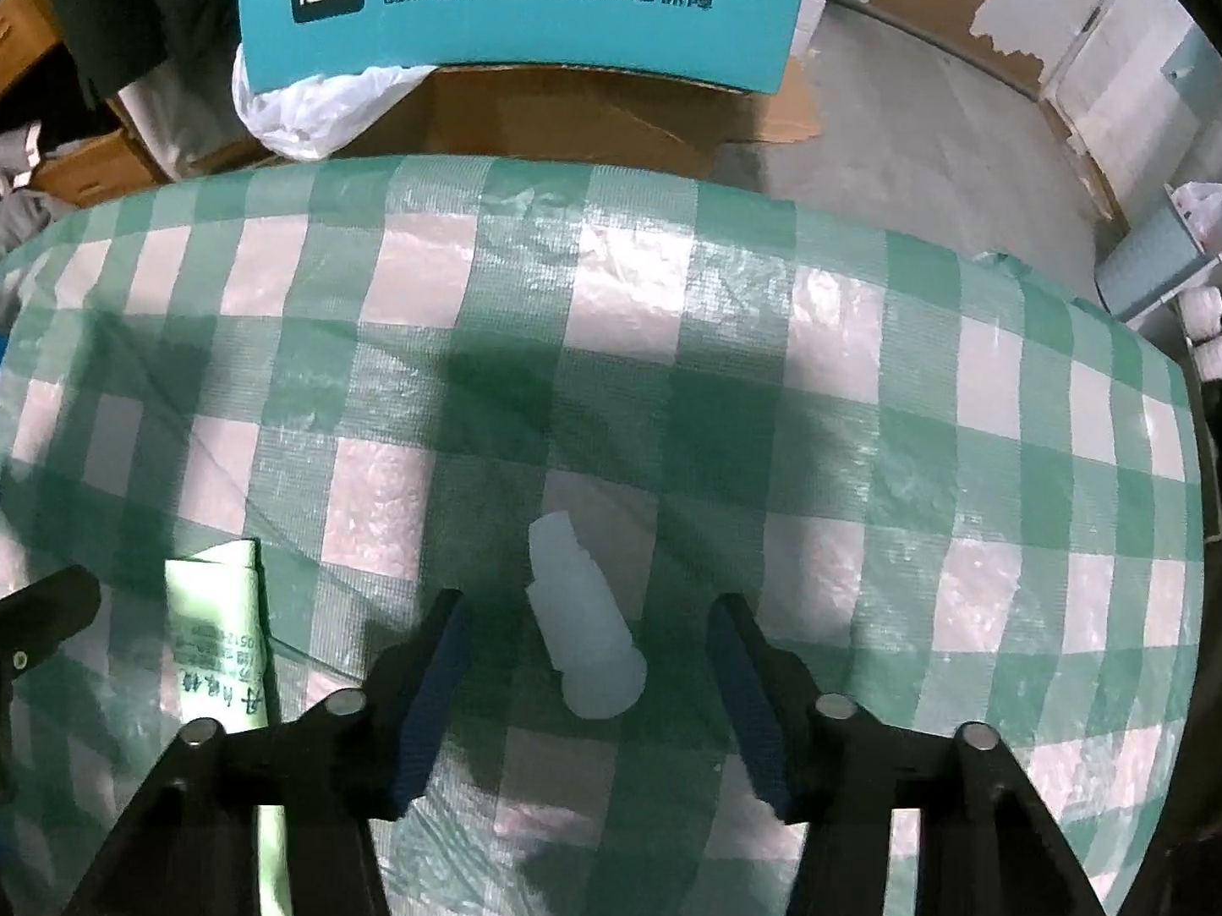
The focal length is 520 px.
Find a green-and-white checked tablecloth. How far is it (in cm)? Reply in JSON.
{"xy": [906, 435], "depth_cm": 13.1}
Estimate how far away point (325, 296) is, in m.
0.138
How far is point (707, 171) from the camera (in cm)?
35.8
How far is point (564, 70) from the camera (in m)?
0.246
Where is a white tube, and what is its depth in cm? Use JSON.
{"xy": [582, 621], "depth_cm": 13.0}
